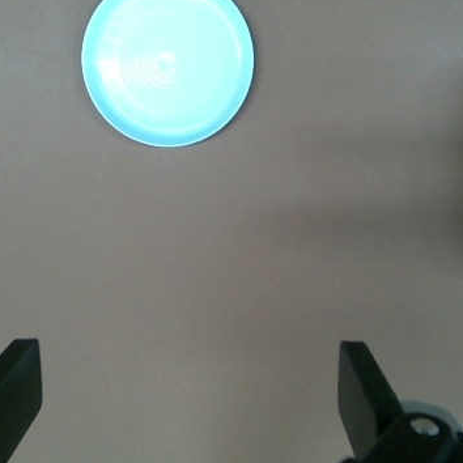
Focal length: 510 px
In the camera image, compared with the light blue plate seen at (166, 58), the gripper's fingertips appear lower.
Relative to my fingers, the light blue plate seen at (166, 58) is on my left.
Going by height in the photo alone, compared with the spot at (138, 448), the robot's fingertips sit higher.
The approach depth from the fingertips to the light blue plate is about 0.41 meters.
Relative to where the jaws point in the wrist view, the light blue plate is 0.16 meters up.
